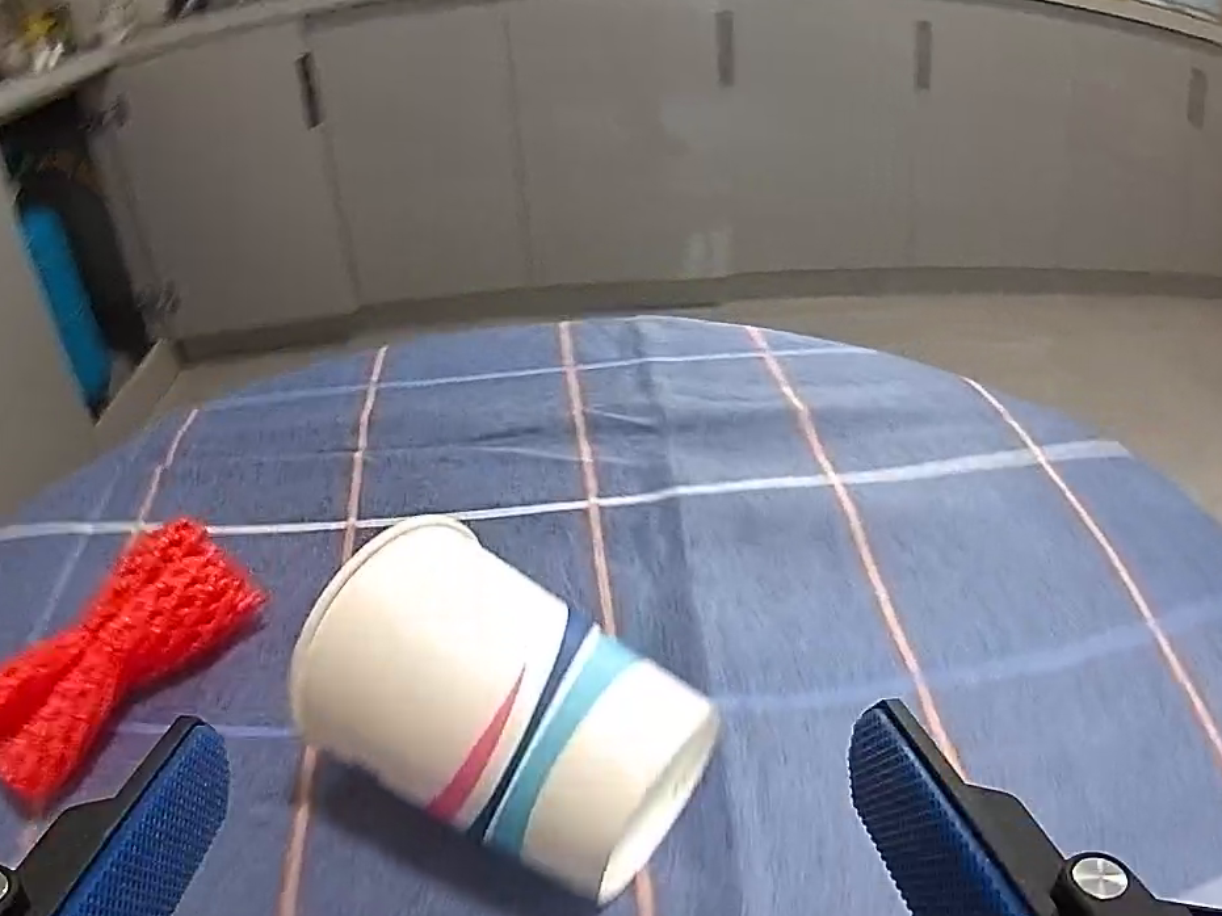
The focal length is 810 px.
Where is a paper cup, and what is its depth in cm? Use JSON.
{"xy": [494, 707], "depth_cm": 16.5}
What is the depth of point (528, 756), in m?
0.160
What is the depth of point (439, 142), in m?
1.493
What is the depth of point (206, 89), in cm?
138.5
